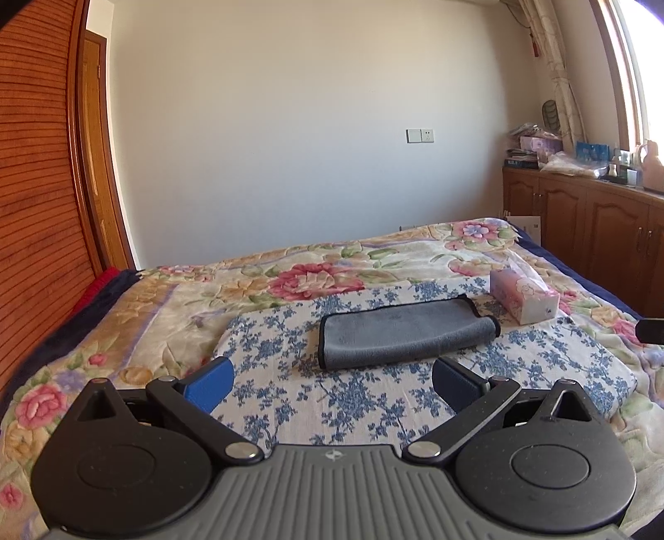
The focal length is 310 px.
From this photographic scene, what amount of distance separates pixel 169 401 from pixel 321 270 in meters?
0.778

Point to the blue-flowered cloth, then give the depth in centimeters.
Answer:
(274, 332), 54.1 centimeters

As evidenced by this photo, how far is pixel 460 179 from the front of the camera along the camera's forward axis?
1.603 metres

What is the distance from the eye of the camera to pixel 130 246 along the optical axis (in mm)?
1551

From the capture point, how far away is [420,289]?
0.625 m

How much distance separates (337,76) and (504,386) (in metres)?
1.706

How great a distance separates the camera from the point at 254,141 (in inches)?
57.38

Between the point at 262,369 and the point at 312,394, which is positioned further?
the point at 262,369

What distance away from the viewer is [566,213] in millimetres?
1113

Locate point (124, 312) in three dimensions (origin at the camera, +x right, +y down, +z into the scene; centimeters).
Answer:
(-51.0, 6.1, 62.1)

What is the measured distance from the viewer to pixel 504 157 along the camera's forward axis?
1.552 metres

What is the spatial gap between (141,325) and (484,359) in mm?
674

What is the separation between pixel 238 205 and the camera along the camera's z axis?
158.2 cm

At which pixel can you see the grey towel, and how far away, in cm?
(405, 332), 47.3 cm

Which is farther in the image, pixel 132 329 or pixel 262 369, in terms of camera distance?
pixel 132 329

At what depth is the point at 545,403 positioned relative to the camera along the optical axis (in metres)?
0.072

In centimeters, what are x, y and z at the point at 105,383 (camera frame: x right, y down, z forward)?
(-7.7, 3.2, 7.9)

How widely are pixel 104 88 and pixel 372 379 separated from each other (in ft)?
6.734

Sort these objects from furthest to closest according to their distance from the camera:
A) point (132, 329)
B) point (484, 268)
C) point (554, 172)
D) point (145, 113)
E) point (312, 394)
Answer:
point (145, 113)
point (554, 172)
point (484, 268)
point (132, 329)
point (312, 394)
